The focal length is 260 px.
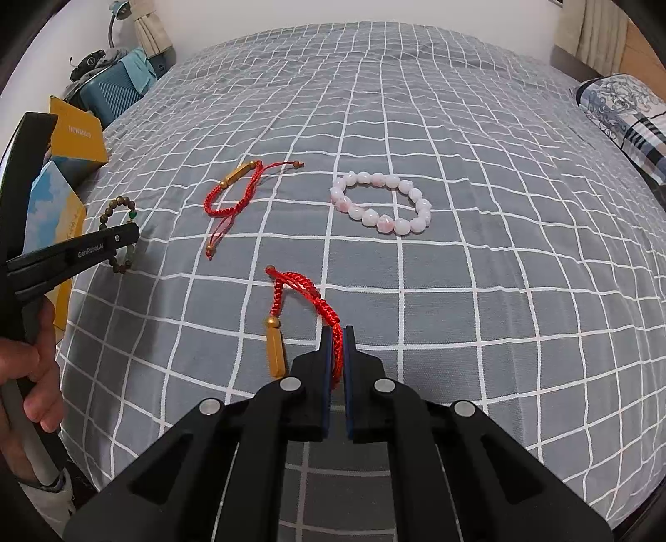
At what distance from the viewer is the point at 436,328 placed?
14.4 cm

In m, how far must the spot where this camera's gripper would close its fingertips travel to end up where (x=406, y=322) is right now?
0.043

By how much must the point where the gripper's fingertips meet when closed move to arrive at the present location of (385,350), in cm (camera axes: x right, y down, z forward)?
(2.5, 0.8, 1.1)

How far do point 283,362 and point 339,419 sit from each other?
44 millimetres

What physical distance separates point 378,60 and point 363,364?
707 millimetres

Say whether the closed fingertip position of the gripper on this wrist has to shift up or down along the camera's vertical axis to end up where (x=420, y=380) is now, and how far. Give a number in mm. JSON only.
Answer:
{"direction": "down", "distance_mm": 24}

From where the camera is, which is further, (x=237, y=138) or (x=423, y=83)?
(x=423, y=83)

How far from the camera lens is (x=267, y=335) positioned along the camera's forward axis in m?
0.143

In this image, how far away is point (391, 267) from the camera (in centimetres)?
16.6

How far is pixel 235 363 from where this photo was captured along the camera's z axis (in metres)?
0.139

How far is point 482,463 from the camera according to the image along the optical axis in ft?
0.140

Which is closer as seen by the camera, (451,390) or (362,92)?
(451,390)

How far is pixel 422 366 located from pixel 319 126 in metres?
0.277

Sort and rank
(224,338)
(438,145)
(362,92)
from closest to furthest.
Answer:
(224,338) → (438,145) → (362,92)

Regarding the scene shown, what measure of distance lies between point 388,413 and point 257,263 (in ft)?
0.442

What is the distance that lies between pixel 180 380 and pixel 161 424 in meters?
0.036

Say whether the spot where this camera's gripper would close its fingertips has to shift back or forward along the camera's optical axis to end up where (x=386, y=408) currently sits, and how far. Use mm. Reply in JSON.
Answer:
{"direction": "back", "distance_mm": 59}

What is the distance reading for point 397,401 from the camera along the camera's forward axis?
69mm

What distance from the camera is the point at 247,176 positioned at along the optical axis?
0.727 ft

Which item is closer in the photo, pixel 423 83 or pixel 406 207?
pixel 406 207

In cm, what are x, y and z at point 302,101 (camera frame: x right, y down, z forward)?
(-5.9, -27.3, 34.3)

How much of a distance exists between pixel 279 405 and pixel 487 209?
21.0 centimetres

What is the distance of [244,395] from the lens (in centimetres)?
12.9

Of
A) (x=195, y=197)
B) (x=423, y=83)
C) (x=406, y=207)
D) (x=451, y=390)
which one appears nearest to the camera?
(x=451, y=390)

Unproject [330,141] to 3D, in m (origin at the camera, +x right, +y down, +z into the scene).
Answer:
(-0.009, -0.138, 0.248)

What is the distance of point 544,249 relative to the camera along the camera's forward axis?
167 millimetres

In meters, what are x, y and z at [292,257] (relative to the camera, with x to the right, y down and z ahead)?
(-0.032, -0.009, 0.173)
